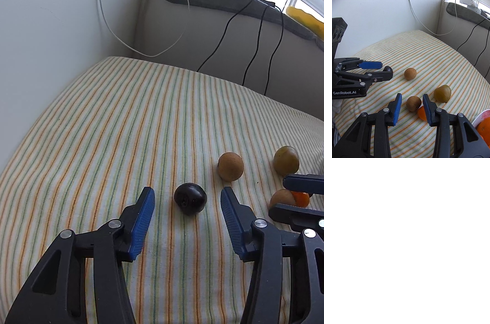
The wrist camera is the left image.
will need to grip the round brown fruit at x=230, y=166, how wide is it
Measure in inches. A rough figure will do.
1 in.
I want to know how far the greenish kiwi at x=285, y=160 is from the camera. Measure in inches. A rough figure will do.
7 in.
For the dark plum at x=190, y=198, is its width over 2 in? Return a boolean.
False
